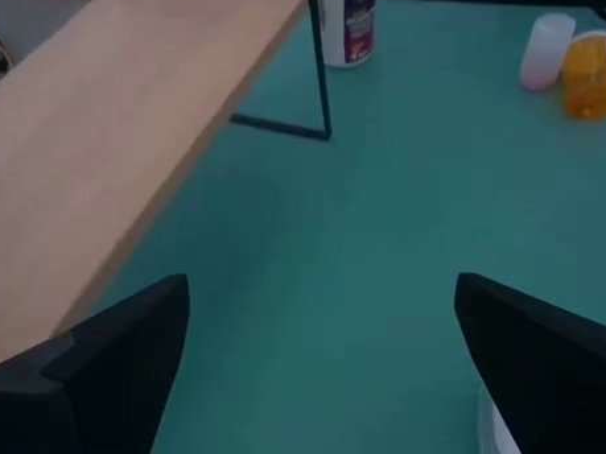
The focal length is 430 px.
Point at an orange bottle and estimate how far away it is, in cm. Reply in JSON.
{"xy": [590, 62], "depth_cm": 36.3}
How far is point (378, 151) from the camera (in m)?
0.403
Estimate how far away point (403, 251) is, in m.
0.340
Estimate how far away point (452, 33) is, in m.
0.473
